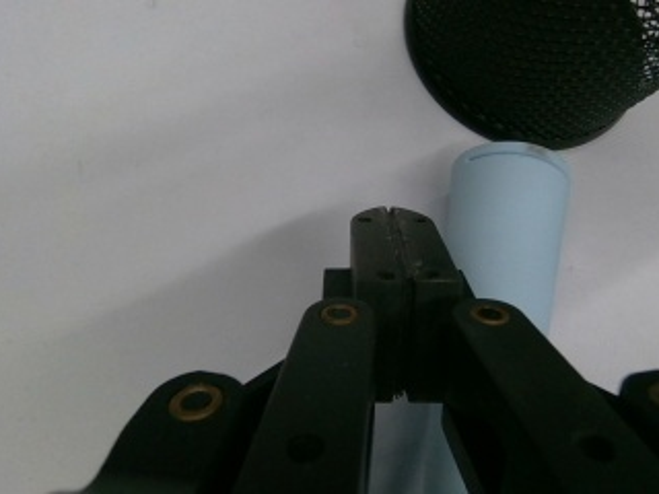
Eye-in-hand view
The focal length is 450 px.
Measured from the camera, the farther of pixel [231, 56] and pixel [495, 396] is pixel [231, 56].
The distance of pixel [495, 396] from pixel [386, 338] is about 2.4 cm.
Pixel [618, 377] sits 12.5 cm from the camera.
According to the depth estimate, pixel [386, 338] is 7.7 cm from the camera.
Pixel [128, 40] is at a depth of 13.4 cm.
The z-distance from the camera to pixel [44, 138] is 12.5 cm.
